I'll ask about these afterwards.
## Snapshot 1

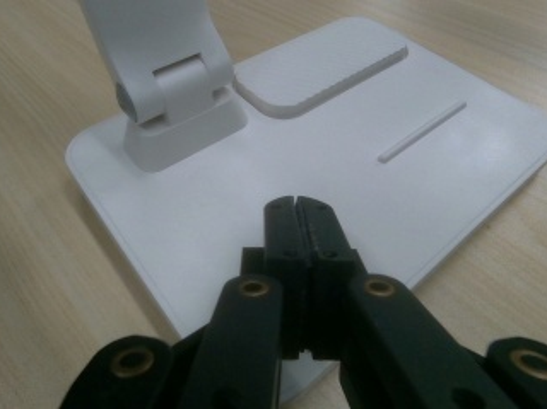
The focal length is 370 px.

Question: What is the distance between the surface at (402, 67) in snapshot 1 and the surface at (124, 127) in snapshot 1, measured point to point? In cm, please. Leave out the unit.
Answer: 12.8

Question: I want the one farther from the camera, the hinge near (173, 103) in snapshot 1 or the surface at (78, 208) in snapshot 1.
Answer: surface at (78, 208) in snapshot 1

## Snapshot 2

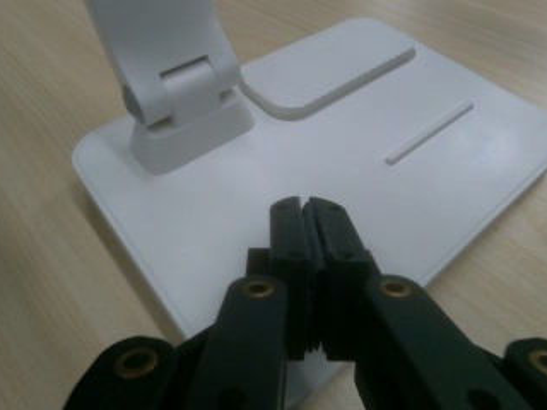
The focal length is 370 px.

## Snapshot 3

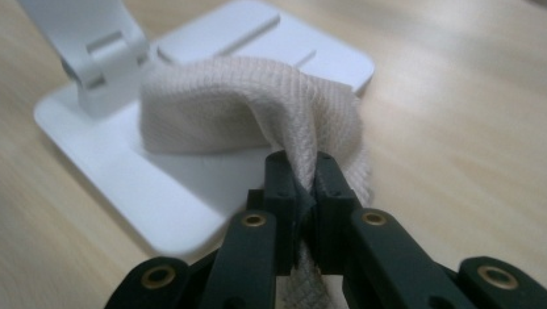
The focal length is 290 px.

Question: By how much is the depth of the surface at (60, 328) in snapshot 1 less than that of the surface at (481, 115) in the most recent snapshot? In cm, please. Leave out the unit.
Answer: 8.1

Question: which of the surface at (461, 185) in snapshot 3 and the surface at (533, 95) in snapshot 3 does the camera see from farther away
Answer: surface at (533, 95) in snapshot 3

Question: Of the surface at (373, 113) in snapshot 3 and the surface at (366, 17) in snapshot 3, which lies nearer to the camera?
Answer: surface at (373, 113) in snapshot 3

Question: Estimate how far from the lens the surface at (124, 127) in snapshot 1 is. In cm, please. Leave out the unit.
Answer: 14.4

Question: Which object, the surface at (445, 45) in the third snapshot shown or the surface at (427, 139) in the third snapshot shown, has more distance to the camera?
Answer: surface at (445, 45) in the third snapshot shown

